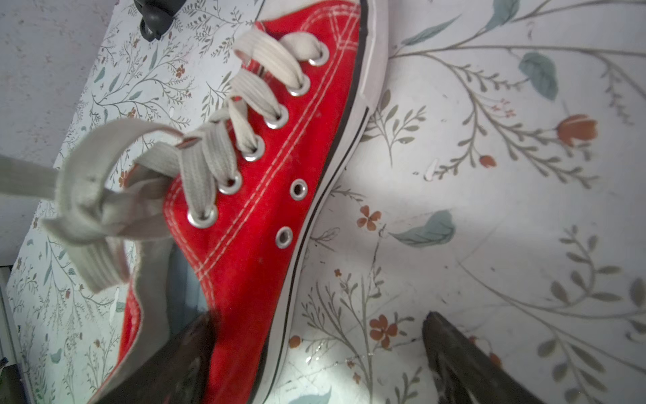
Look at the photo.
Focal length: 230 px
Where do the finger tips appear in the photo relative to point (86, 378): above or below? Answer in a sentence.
In the photo, the finger tips are above point (86, 378).
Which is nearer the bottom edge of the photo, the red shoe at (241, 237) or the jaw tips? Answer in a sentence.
The jaw tips are closer to the bottom edge than the red shoe at (241, 237).
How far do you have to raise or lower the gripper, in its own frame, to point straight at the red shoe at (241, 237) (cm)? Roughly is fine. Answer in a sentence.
The TCP, moving up or down in the end effector's frame to center on the red shoe at (241, 237), needs to go 4 cm up.
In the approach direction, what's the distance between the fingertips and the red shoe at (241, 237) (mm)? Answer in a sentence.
Along the gripper's pointing direction, the red shoe at (241, 237) lies ahead of the fingertips by 7 mm.
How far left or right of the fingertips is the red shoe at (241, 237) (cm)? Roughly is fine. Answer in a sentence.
The left/right displacement of the red shoe at (241, 237) relative to the tool tip is 3 cm left.
